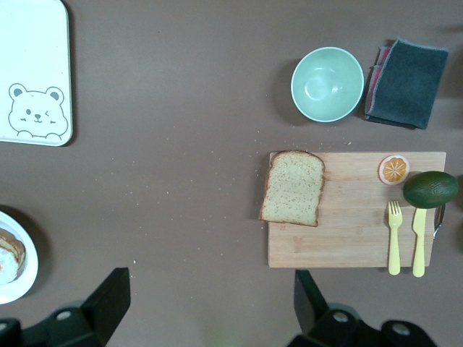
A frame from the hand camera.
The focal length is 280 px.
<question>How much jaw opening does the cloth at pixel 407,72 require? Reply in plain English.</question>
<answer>About 117 mm, judging by the image.</answer>
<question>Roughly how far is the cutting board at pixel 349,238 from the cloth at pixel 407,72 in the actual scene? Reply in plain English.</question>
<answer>That's roughly 324 mm.</answer>
